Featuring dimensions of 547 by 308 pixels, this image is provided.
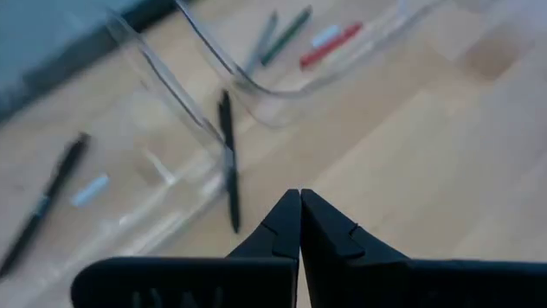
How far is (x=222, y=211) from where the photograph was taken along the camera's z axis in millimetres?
272

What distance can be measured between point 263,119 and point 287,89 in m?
0.044

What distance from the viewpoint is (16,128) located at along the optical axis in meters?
0.277

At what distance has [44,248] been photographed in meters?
0.255

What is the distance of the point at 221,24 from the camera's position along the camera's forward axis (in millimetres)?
318

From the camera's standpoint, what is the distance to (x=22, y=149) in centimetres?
27.3

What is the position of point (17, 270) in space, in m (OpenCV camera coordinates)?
(-0.230, 0.105, 0.250)

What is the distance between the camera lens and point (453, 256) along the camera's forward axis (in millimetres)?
275

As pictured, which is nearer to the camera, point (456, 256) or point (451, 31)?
point (456, 256)

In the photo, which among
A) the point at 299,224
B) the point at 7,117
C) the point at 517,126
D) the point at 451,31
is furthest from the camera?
the point at 451,31

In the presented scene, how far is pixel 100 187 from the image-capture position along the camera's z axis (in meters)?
0.270

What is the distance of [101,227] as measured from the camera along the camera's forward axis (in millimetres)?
262

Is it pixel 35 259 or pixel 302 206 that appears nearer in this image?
pixel 302 206

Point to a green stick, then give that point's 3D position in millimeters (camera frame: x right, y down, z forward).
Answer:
(287,35), at (16, -134, 318)

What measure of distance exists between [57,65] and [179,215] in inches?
7.78

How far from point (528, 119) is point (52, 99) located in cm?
51.7

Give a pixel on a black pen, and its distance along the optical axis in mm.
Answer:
(228,157), 284 mm

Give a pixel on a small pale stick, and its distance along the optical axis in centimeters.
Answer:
[88,189], 26.9 centimeters

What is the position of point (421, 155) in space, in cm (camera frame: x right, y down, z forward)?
(15.8, 0.1, 29.6)

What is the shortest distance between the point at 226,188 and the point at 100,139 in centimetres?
13.6
